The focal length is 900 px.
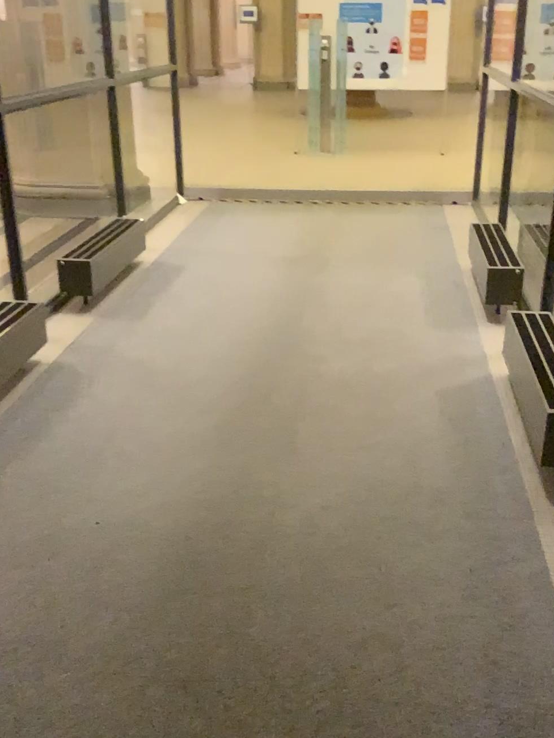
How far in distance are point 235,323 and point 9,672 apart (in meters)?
2.81

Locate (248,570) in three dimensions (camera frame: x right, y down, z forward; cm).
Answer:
(-9, 61, 272)

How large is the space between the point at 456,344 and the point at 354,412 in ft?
3.19

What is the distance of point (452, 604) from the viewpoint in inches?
100

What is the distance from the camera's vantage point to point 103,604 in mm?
2570

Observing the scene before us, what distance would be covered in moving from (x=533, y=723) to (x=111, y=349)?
3.00 m

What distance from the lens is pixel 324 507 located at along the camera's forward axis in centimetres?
307

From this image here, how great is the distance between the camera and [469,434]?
142 inches

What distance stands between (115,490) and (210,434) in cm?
54

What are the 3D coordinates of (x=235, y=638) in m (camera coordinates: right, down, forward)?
(-0.11, 0.73, 2.41)

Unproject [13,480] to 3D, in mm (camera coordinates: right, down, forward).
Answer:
(-953, 408, 3293)

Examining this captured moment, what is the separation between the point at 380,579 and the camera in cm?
267

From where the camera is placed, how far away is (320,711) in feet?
7.04

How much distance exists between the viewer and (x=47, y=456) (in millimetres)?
3486

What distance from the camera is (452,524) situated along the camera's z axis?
9.71ft

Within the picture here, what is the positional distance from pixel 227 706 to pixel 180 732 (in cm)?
13

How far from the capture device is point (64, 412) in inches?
152
